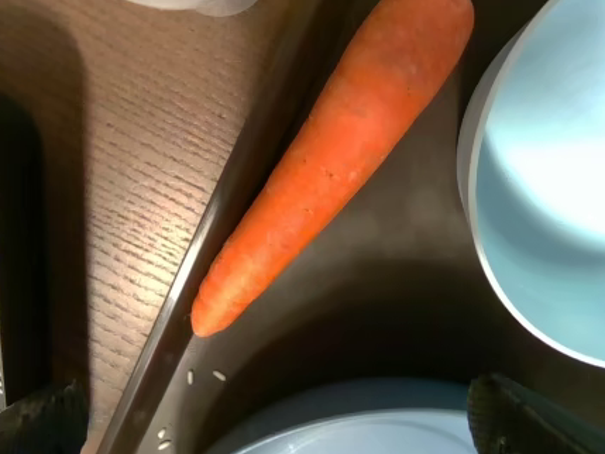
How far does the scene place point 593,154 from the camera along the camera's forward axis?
16.4 cm

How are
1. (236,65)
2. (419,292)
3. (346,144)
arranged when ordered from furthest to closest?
(419,292)
(236,65)
(346,144)

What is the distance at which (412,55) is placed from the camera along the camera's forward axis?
12.8cm

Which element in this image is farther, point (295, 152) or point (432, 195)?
point (432, 195)

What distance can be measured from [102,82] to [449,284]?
0.484 ft

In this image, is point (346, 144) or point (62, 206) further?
point (62, 206)

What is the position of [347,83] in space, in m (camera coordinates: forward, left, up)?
(0.133, -0.013, 0.041)

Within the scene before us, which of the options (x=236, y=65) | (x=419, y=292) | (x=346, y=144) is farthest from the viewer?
(x=419, y=292)

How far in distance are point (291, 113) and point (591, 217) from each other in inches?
4.55

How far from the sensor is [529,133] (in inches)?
6.34

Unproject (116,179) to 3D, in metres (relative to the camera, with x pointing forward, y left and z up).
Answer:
(0.167, 0.069, 0.018)

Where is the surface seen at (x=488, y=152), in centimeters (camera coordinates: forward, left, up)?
(16.2, -6.4, 2.5)

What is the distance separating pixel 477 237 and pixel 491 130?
5.4 centimetres

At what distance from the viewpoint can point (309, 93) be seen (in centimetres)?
15.5

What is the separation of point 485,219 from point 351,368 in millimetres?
80

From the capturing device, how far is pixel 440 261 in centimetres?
17.6

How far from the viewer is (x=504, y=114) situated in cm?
15.9

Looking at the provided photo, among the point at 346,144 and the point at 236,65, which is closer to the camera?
the point at 346,144

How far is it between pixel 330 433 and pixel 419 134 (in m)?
0.127

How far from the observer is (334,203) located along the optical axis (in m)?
0.145

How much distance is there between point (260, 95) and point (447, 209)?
79 mm

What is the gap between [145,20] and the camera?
0.152m

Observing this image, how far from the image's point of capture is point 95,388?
19.1 cm
